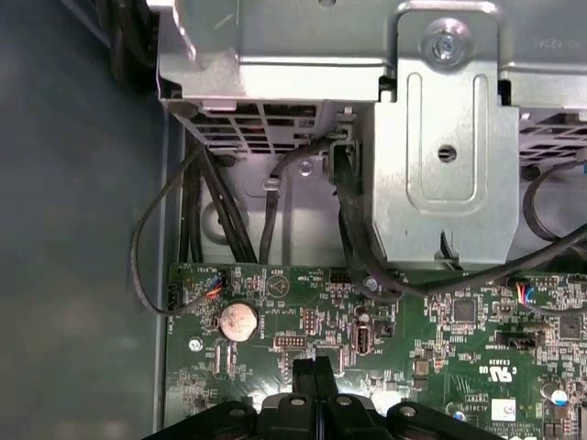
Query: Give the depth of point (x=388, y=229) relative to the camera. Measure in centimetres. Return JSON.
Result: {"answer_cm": 11.8}
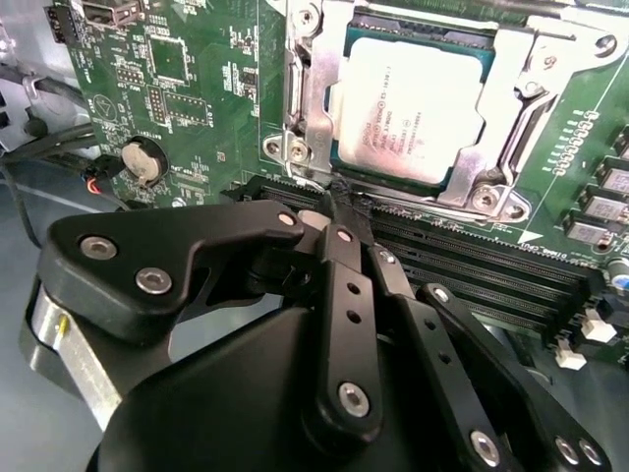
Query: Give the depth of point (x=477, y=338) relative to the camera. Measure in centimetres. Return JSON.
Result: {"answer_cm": 10.5}
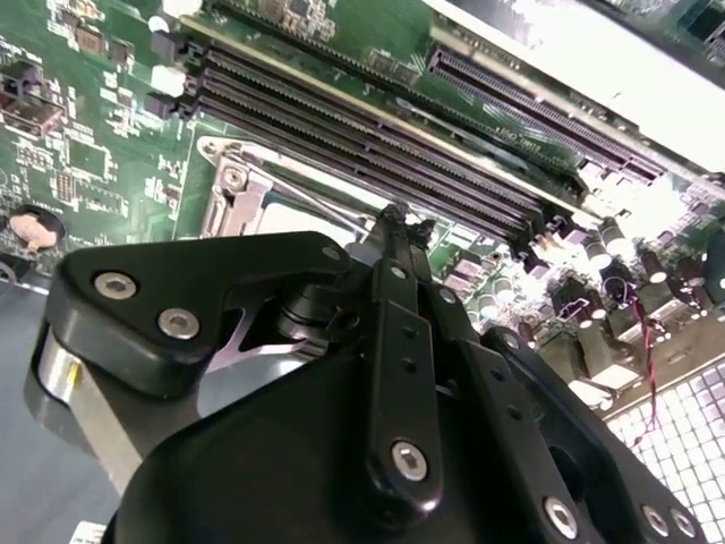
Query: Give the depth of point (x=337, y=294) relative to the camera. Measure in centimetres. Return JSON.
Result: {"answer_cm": 10.9}
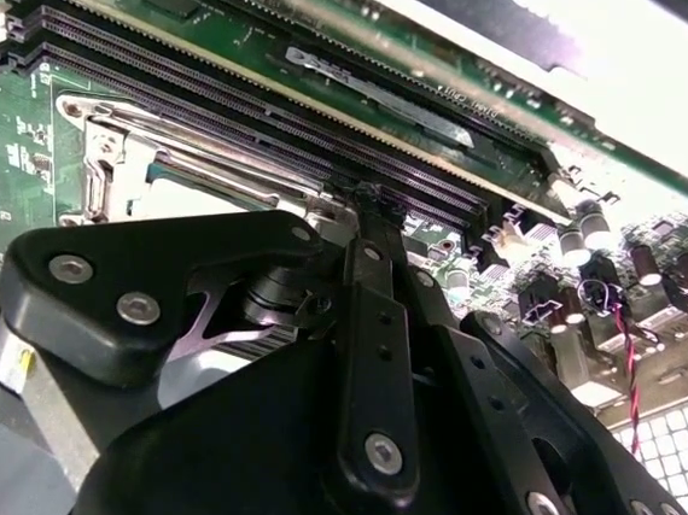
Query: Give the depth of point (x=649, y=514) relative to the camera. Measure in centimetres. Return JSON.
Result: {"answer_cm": 7.9}
